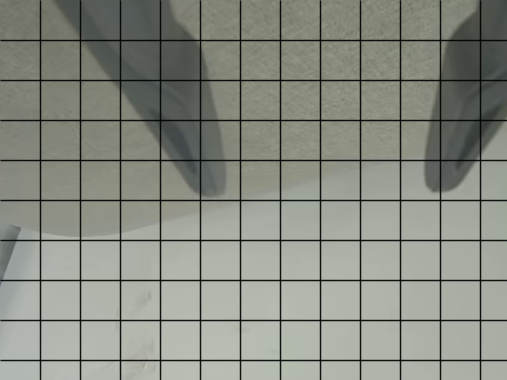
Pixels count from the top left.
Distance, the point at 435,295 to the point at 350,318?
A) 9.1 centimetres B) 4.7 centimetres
A
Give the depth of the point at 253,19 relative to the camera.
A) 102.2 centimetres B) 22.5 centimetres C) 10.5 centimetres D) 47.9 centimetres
B
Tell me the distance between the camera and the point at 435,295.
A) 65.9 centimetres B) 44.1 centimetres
B
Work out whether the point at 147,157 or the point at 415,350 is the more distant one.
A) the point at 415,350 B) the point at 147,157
A
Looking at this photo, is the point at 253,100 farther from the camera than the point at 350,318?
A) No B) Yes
A
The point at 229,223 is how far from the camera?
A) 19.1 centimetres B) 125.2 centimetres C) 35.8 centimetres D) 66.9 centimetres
D
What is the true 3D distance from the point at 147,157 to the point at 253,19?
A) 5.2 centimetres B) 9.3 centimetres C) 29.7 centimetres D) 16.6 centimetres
D
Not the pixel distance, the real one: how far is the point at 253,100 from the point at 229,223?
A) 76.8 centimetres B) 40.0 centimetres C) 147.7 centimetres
B
